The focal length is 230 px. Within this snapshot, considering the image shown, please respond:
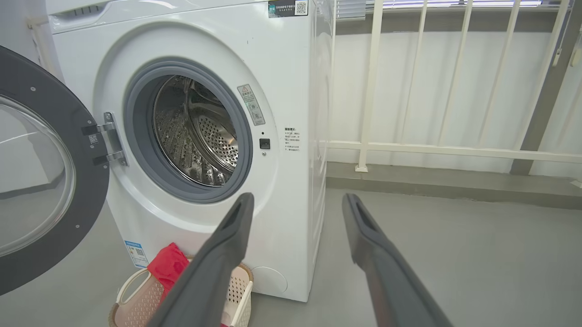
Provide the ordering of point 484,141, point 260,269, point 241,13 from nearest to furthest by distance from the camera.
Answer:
point 241,13
point 260,269
point 484,141

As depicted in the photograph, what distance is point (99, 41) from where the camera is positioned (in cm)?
43.9

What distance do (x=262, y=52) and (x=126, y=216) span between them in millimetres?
590

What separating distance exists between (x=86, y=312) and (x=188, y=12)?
2.645 feet

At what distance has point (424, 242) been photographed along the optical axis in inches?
32.38

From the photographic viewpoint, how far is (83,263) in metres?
0.76

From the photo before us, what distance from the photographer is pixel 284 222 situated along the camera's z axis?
1.635ft

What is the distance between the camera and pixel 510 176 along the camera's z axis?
1.19m

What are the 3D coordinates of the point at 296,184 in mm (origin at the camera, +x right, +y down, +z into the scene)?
(9, 42, 457)

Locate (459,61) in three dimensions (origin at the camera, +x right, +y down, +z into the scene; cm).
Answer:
(75.8, -45.9, 99.0)

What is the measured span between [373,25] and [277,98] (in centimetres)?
84.2

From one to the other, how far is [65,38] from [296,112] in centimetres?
53.5

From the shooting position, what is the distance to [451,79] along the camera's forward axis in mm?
1068

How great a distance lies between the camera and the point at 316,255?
0.73 metres

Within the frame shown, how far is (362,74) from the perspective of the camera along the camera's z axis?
113.2 centimetres

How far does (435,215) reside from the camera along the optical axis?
98.2 cm

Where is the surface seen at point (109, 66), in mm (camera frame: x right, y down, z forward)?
(-395, -211, 470)

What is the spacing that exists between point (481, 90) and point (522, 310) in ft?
3.11

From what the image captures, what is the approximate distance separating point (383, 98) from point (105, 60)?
1133 mm

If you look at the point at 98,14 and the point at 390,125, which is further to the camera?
the point at 390,125

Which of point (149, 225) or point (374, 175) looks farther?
point (374, 175)

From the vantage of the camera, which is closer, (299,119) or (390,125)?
(299,119)

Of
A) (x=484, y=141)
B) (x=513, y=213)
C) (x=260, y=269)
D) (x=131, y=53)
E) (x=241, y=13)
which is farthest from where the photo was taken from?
(x=484, y=141)
